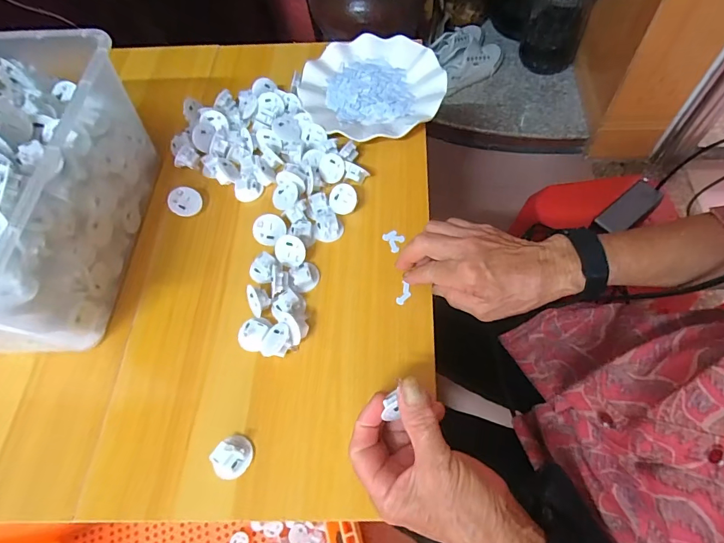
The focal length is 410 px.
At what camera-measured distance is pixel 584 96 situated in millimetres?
1058

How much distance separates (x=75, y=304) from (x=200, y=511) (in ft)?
0.695

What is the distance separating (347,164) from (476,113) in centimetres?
78.2

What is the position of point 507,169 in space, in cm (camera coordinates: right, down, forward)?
(41.5, -28.8, 112.0)

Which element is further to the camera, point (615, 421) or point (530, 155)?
point (530, 155)

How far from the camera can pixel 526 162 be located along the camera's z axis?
110.7 cm

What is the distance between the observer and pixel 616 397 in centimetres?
32.4

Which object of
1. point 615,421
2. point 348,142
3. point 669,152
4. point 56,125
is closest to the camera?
point 615,421

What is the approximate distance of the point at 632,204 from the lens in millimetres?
628

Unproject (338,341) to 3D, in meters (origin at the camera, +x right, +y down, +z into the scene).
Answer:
(-0.020, 0.067, 0.395)

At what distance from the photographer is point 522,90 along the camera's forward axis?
3.690 ft

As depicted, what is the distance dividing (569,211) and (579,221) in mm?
26

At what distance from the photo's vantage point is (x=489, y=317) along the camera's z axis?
13.93 inches

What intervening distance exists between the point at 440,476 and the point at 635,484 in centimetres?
15.3

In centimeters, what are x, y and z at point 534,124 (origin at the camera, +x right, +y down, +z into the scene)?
(46.6, -39.6, 105.7)

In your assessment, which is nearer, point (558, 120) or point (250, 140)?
point (250, 140)

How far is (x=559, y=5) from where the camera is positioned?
1.007m

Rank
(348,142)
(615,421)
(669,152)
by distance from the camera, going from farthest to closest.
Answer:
(669,152) > (348,142) > (615,421)

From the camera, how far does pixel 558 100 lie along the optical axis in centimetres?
108.9

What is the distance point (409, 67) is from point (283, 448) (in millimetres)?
484

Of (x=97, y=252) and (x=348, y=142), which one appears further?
(x=348, y=142)

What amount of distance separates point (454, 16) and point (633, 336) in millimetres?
1212

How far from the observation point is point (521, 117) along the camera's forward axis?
1.076m
